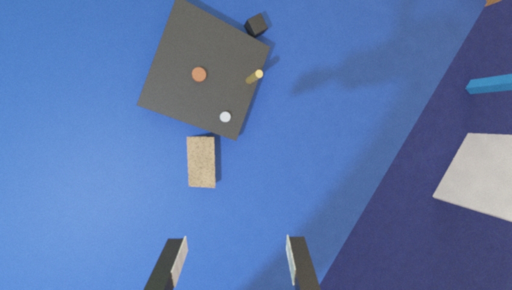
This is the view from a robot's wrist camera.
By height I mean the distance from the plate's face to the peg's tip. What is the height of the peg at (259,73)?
about 6.1 cm
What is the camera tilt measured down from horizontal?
about 71°
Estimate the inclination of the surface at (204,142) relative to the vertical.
about 61°
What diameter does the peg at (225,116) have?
about 1.8 cm
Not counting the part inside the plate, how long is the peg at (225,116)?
about 0.9 cm
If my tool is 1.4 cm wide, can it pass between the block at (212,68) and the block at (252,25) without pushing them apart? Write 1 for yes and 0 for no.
0
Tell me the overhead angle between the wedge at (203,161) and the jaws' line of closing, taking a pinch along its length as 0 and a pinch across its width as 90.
about 90°
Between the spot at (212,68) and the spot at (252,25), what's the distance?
about 11.5 cm
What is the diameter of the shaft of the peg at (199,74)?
about 2.3 cm
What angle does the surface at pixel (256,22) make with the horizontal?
about 0°
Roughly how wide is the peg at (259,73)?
about 1.2 cm
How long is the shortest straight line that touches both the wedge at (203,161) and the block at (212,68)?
about 0.7 cm
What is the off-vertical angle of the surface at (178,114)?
about 90°
